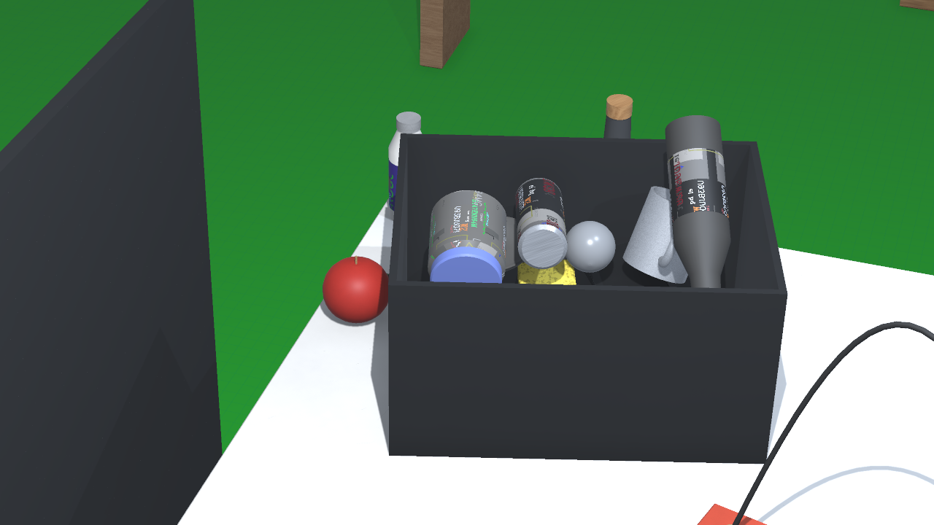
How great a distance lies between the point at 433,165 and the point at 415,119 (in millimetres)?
187

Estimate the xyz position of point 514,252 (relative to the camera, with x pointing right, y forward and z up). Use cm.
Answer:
(5.3, 228.5, 1.1)

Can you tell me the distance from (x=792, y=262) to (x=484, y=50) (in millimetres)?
2461

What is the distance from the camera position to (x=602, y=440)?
215.3 cm

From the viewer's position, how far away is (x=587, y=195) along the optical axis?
232.7cm

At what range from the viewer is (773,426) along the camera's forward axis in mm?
2221

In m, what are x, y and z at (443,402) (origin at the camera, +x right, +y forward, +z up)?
(-0.025, 2.128, -0.146)

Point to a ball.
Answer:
(589,246)

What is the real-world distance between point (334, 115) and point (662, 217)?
2.451m

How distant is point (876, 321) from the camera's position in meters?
2.387

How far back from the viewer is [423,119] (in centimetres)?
459.6

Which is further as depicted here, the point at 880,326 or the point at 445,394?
the point at 445,394

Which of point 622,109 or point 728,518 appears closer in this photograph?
point 728,518

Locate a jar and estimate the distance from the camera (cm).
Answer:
(468,238), 215.7 cm

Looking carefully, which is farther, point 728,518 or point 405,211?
point 405,211

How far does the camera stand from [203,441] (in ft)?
9.586

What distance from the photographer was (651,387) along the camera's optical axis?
2.113 meters

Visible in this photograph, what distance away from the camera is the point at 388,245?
250.4 cm

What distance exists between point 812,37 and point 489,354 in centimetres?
304.6
